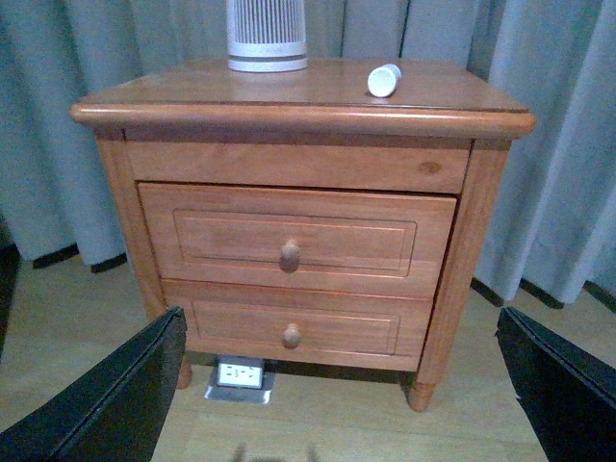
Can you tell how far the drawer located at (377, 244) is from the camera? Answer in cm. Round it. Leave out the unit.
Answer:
47
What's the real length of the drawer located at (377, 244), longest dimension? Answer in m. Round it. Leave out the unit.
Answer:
0.37
